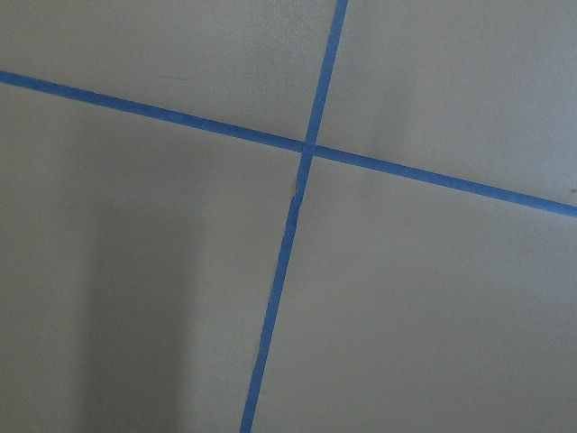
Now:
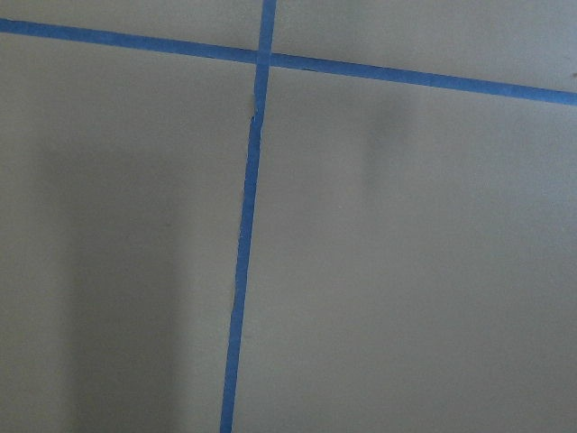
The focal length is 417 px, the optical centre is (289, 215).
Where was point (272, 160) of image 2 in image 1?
[306, 236]
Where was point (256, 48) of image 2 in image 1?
[303, 139]
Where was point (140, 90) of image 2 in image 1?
[199, 165]
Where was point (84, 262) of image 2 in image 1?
[127, 310]
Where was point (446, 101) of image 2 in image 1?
[461, 201]
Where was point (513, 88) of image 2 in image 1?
[519, 196]
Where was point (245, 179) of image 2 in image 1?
[280, 250]
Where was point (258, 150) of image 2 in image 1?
[294, 226]
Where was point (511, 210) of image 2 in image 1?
[510, 302]
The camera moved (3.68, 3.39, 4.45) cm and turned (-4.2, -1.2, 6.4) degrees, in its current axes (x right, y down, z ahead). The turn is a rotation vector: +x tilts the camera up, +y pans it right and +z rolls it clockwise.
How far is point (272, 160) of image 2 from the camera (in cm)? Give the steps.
Same point in image 1: (306, 236)
Lens distortion: small
With the camera's turn undone = (306, 236) rotated by (4.2, 1.2, -6.4) degrees = (315, 203)
Parallax in x = 315 - 272 = 43 px
Pixels from centre = 315 - 289 = 26 px
Depth = (focal length · move right - pixels from centre · move ahead) / parallax = (417 · 3.68 - 26 · 4.45) / 43 = (1534.56 - 115.7) / 43 = 1418.86 / 43 = 33.0 cm
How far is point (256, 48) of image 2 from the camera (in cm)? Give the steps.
Same point in image 1: (303, 139)
Lens distortion: small
With the camera's turn undone = (303, 139) rotated by (4.2, 1.2, -6.4) degrees = (302, 105)
Parallax in y = 105 - 48 = 57 px
Pixels from centre = 105 - 215 = -110 px
Depth = (focal length · move down - pixels from centre · move ahead) / parallax = (417 · 3.39 - (-110) · 4.45) / 57 = (1413.63 - (-489.5)) / 57 = 1903.13 / 57 = 33.4 cm
